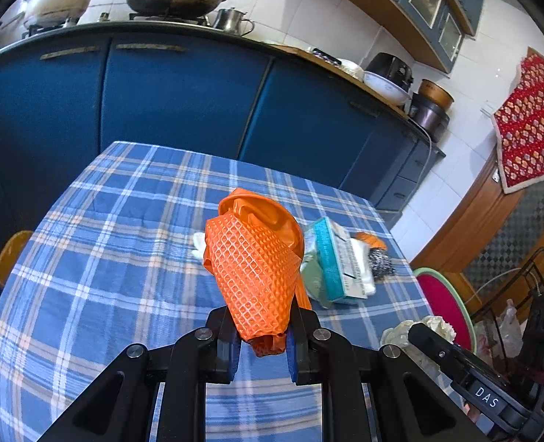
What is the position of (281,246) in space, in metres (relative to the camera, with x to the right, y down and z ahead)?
(0.004, 0.012, 0.102)

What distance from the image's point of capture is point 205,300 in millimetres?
193

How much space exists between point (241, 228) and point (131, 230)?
0.612 feet

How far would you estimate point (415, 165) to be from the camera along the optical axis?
41.66 inches

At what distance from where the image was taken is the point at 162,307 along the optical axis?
171mm

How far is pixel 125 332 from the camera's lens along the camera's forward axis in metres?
0.140

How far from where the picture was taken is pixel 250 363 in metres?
0.161

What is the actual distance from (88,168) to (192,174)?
0.587 ft

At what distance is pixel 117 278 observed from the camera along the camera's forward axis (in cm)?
17.1

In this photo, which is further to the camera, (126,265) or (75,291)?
(126,265)

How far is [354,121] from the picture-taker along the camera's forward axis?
69.1 centimetres

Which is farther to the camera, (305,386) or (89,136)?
(89,136)

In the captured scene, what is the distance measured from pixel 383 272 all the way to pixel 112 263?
32.1 cm

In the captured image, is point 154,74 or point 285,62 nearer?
point 154,74

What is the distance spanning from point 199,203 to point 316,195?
225 mm

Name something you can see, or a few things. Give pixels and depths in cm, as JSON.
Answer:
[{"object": "raised diamond texture", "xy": [255, 270], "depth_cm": 8.8}]

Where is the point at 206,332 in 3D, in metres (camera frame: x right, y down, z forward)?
(-0.024, 0.041, 0.074)

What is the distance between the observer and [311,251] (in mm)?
232
